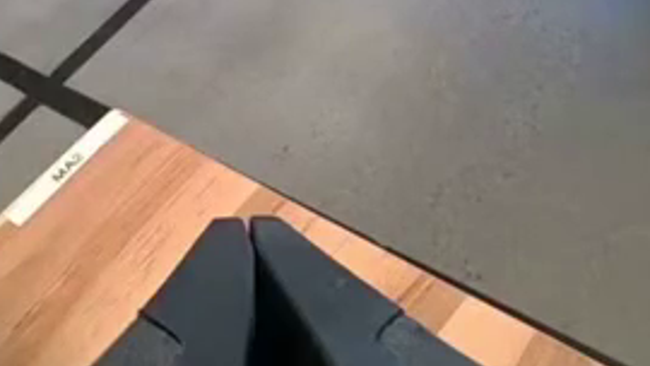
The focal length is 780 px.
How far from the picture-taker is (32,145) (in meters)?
1.579

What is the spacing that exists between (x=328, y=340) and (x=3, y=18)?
2.112m

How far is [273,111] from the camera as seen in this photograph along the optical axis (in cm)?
143.8

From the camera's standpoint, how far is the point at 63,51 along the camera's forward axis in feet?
5.778

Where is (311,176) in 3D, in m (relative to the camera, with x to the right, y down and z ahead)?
(-0.027, -0.011, 1.317)

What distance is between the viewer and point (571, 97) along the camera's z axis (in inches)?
50.73

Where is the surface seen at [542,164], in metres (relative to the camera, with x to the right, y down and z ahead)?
(0.307, -0.029, 1.220)

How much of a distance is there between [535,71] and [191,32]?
71.8cm

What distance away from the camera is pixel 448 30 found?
1.454 metres

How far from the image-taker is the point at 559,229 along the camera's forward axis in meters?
1.148

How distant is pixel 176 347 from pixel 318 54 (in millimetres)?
1464

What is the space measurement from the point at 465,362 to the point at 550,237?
111.0 cm

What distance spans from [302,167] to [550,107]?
0.394 m

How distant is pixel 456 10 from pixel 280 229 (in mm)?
1441

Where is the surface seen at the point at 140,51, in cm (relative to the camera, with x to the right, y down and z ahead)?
(-40.7, -28.9, 167.3)

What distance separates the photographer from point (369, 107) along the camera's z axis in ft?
4.537

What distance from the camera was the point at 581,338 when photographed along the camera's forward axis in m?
1.046

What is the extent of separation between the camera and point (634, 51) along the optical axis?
130.8 cm
